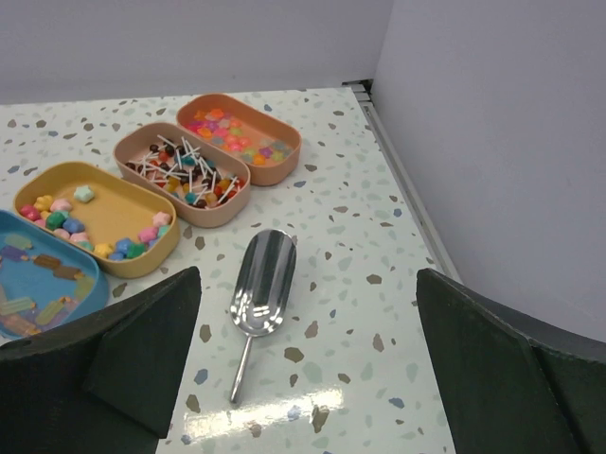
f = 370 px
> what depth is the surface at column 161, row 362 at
Its depth is about 111 mm.
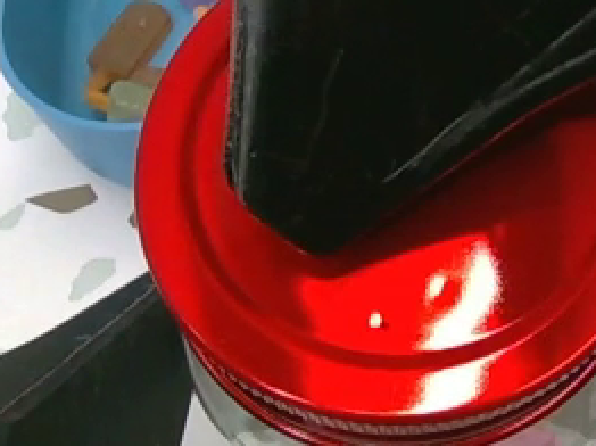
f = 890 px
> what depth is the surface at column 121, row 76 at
Its depth is about 261 mm.
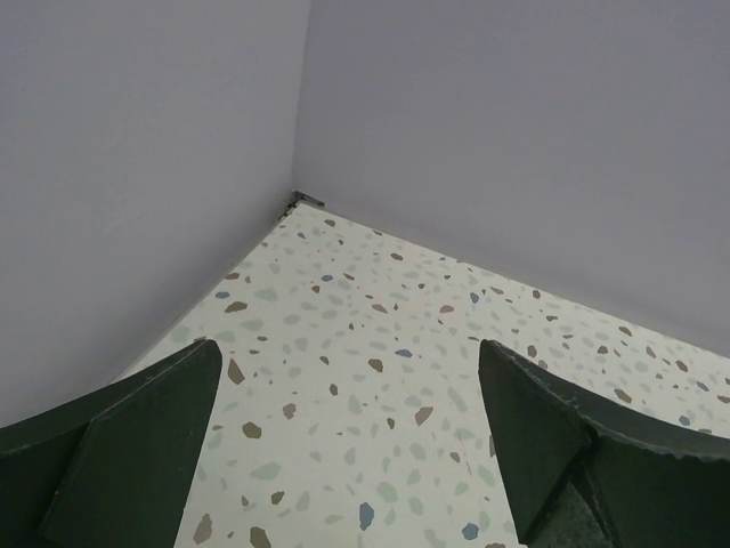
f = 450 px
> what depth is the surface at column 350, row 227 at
Its depth is about 676 mm.
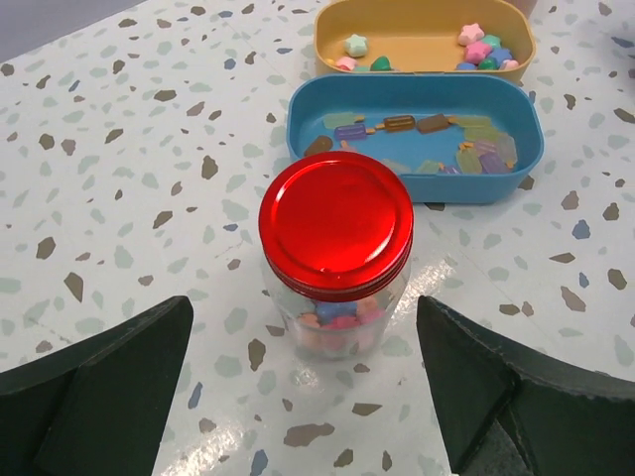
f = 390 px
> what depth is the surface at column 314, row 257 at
Its depth is about 148 mm.
